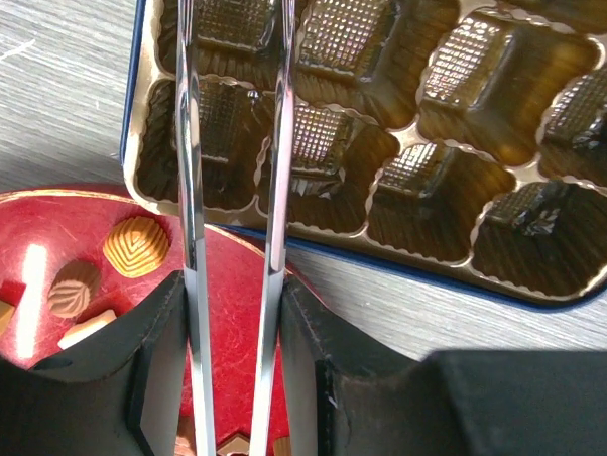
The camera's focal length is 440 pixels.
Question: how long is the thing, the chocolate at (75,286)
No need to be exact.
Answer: 4 centimetres

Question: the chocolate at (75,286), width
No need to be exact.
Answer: 2 centimetres

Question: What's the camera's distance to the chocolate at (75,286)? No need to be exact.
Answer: 23 centimetres

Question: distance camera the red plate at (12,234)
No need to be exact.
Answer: 24 centimetres

